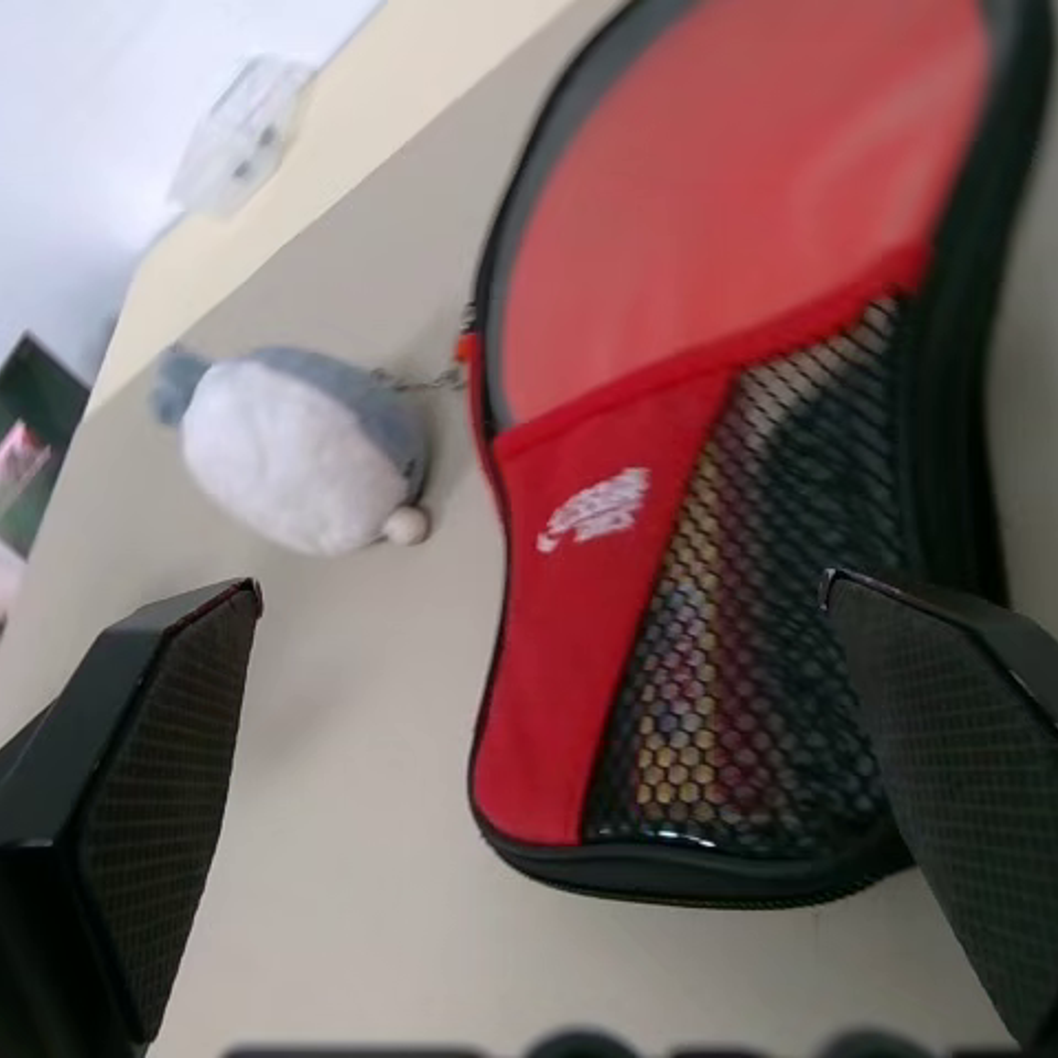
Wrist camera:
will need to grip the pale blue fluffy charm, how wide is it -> 84 mm
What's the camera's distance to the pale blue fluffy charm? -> 282 mm
